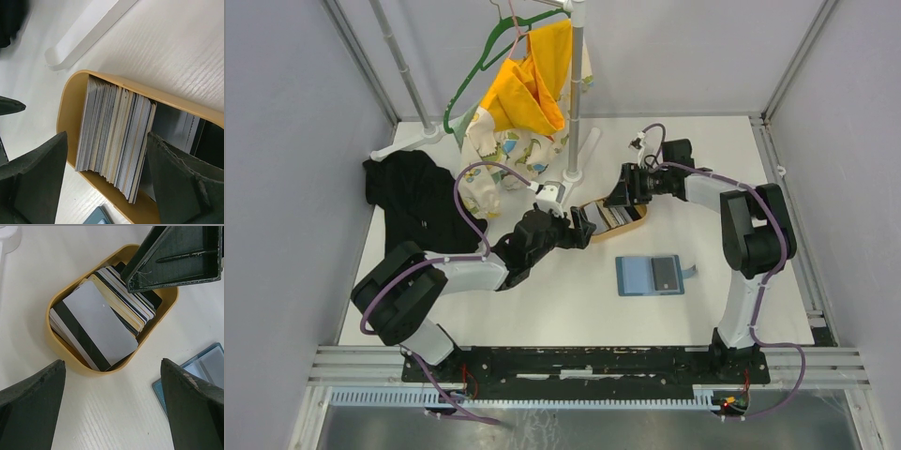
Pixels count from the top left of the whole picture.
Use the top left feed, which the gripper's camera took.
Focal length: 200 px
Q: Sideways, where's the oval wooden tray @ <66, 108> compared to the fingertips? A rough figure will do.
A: Around 4 cm to the left.
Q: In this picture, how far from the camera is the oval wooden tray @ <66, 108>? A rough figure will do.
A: 21 cm.
